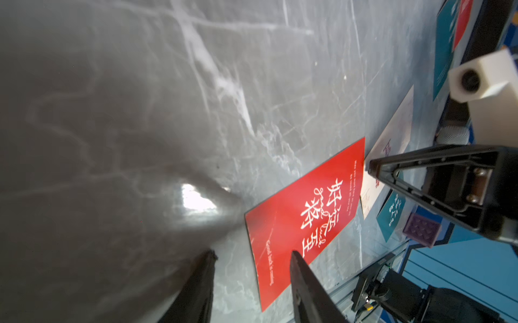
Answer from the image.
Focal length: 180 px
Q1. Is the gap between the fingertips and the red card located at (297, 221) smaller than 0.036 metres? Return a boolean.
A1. false

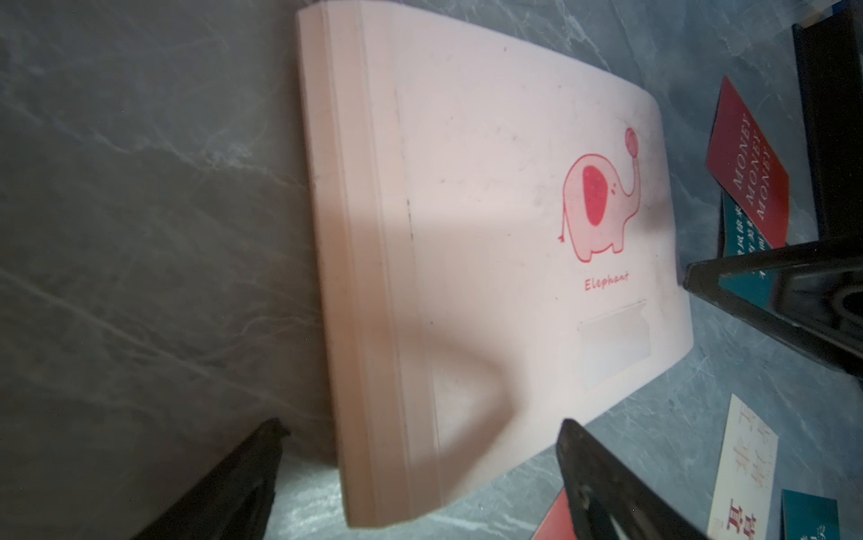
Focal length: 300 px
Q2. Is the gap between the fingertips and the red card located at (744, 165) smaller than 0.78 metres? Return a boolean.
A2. true

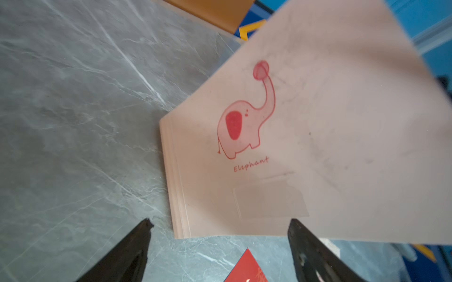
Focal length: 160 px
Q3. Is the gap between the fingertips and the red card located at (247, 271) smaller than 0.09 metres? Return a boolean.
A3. false

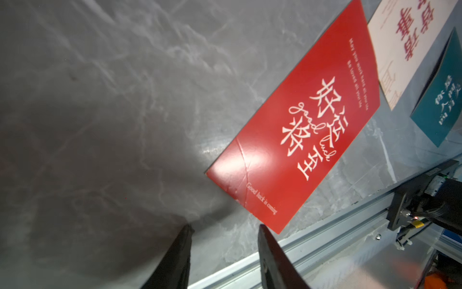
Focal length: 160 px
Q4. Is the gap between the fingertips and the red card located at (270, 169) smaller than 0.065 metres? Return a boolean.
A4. true

